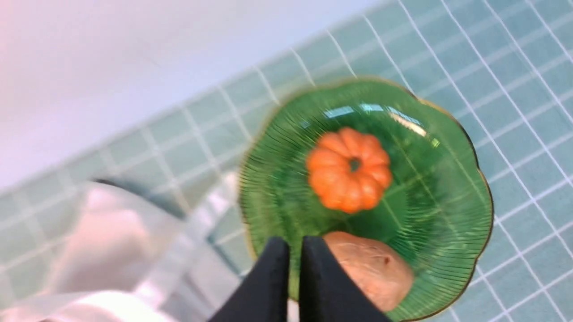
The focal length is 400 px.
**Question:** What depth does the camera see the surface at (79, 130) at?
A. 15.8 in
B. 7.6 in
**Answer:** A

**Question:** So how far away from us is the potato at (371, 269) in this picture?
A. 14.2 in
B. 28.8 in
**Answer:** A

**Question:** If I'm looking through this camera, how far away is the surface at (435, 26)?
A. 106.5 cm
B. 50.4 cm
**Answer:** B

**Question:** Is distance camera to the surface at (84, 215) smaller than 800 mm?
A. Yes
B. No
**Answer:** A

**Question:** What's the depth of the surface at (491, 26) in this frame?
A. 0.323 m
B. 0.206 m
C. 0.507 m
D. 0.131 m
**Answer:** C

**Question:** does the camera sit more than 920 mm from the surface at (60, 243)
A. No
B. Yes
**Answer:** A

